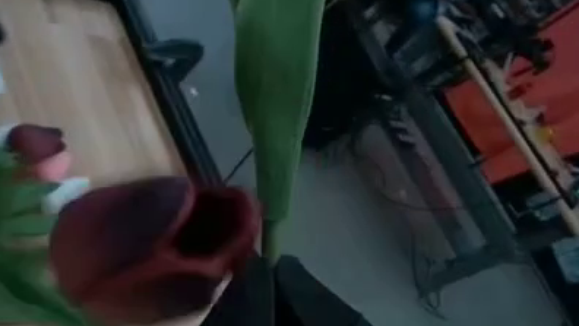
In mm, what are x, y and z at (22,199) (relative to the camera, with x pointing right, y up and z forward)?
(-212, -28, 355)

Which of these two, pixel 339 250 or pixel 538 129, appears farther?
pixel 538 129

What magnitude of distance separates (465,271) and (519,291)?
135.2 cm

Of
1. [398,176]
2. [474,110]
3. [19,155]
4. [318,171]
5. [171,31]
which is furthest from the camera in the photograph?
[474,110]

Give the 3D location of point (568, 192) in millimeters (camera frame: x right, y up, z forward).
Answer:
(1244, -138, 2319)

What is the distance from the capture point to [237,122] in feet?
7.137

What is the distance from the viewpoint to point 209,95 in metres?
2.125

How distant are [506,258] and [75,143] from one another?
7.835 feet

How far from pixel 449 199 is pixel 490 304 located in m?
0.927

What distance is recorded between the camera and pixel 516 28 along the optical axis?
8.708ft

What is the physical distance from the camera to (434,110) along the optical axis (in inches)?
100.41

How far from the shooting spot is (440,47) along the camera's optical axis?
2.588 m

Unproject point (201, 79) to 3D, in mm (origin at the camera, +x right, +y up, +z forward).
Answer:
(-400, 372, 2136)

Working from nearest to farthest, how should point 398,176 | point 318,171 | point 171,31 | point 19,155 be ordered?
point 19,155 → point 171,31 → point 318,171 → point 398,176

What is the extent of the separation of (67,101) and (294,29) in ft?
1.400

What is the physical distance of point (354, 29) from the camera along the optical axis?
2224mm

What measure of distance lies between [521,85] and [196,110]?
1.818m

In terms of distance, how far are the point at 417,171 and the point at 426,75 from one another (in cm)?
52.4

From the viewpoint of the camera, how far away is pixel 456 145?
250.2 cm

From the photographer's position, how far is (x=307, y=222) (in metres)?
2.172

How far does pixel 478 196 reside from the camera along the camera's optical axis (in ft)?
8.003

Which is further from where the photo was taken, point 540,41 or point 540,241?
point 540,41

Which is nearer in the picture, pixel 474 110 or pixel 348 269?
pixel 348 269
